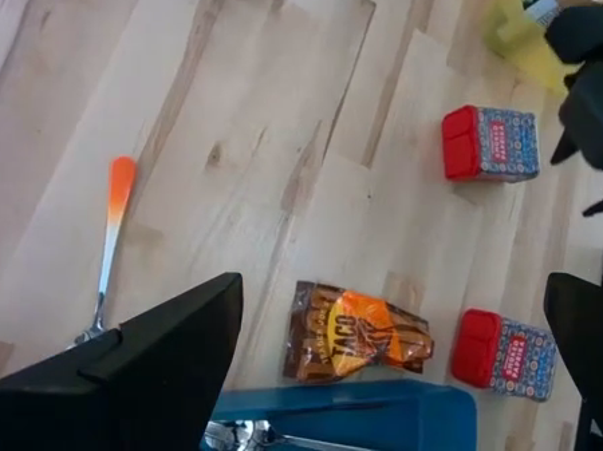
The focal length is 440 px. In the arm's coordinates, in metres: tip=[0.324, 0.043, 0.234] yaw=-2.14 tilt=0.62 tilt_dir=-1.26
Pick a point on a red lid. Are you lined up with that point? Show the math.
Red lid: at (479, 336)
Spot straight below the gripper: (241, 272)
Error right in the image ≈ 0.205 m
Error up in the image ≈ -0.057 m
Image right, in the arm's axes = (cos(yaw), sin(yaw)) = (cos(-2.14), sin(-2.14)) = (-0.539, -0.842)
Image up, in the arm's axes = (-sin(yaw), cos(yaw)) = (0.842, -0.539)
Move = error right × image right + error up × image up = 0.205 × (-0.539, -0.842) + (-0.057) × (0.842, -0.539) = (-0.158, -0.142) m
Goal = tip + move = (0.324, 0.043) + (-0.158, -0.142) = (0.166, -0.099) m
Distance to move = √((-0.158)² + (-0.142)²) = 0.212 m
Lined up (within 0.02 m)? 0.212 ≥ 0.02, so no
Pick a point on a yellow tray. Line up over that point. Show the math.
Yellow tray: at (513, 40)
Spot straight below the gripper: (241, 272)
Error right in the image ≈ 0.258 m
Error up in the image ≈ 0.233 m
Image right, in the arm's axes = (cos(yaw), sin(yaw)) = (cos(-2.14), sin(-2.14)) = (-0.539, -0.842)
Image up, in the arm's axes = (-sin(yaw), cos(yaw)) = (0.842, -0.539)
Move = error right × image right + error up × image up = 0.258 × (-0.539, -0.842) + 0.233 × (0.842, -0.539) = (0.057, -0.343) m
Goal = tip + move = (0.324, 0.043) + (0.057, -0.343) = (0.381, -0.300) m
Distance to move = √(0.057² + (-0.343)²) = 0.348 m
Already lined up (within 0.02 m)? 0.348 ≥ 0.02, so no
